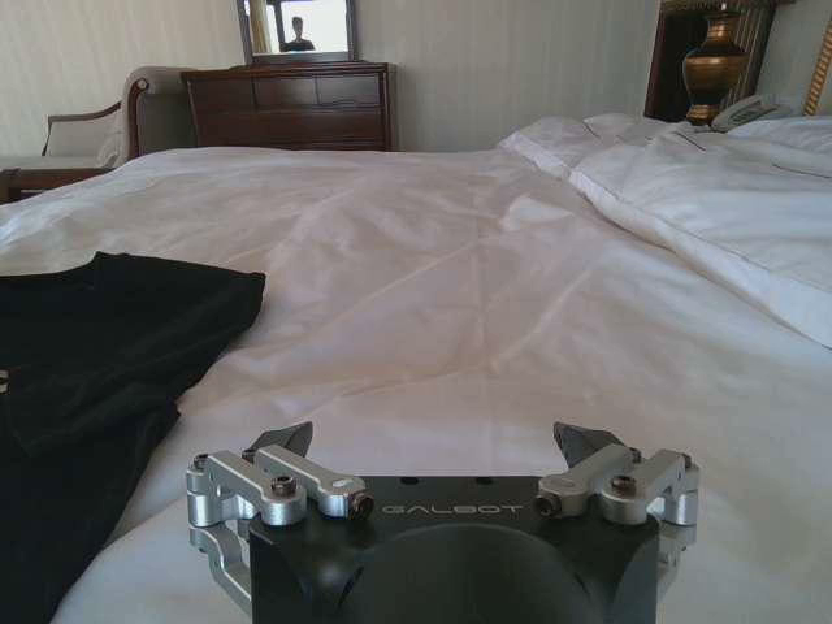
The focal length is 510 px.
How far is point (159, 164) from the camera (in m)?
1.292
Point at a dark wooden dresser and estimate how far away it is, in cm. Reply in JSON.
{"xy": [310, 104], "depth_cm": 282.1}
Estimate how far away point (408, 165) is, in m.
1.156
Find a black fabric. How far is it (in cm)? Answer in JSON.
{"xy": [105, 338], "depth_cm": 45.1}
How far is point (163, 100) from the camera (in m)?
2.816
